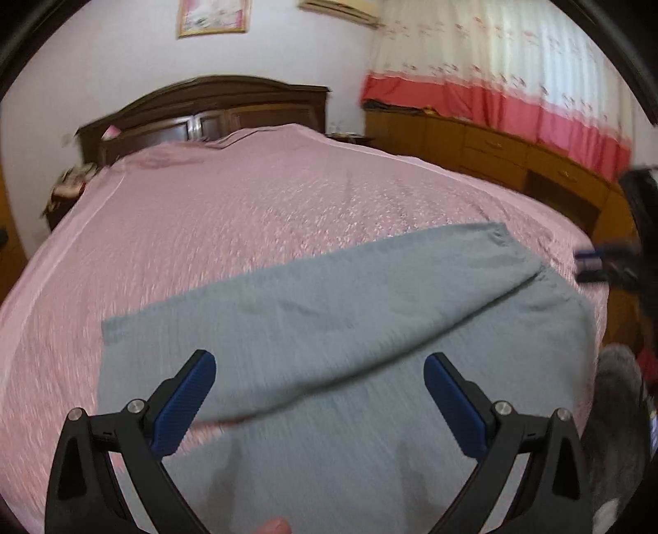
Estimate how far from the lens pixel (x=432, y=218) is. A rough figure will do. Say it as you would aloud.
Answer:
forty-three centimetres
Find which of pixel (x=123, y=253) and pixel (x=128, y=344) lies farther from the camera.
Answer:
pixel (x=123, y=253)
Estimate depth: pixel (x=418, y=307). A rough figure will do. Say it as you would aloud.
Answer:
twenty-four centimetres
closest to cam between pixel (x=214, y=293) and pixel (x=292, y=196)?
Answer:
pixel (x=214, y=293)
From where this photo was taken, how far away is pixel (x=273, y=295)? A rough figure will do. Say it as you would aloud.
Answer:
twenty-six centimetres
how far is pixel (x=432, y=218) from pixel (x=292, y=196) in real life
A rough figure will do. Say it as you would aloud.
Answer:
twenty-nine centimetres
